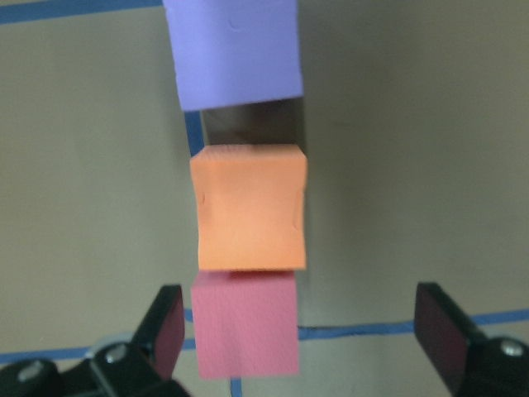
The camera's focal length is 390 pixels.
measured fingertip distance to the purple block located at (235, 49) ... 114 mm
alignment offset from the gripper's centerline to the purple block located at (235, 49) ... left: 29 mm, up: 101 mm
